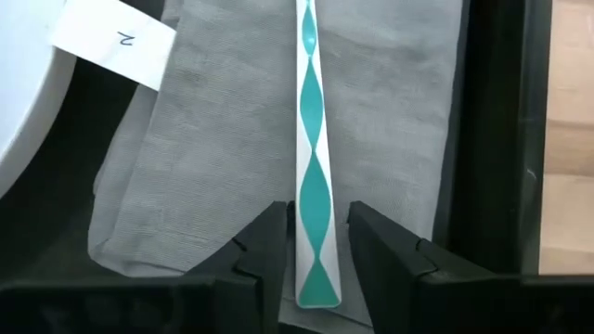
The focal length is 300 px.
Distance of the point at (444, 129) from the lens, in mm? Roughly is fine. 118 millimeters
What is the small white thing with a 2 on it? It is a label or tag.
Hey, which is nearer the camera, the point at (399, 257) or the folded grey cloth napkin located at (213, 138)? the point at (399, 257)
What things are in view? There is a long teal-and-white patterned handle, a folded grey cloth, a black tray, a numbered white label, part of a round white object and a light wooden surface.
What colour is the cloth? Grey.
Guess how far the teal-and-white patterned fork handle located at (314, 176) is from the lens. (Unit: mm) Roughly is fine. 107 millimeters
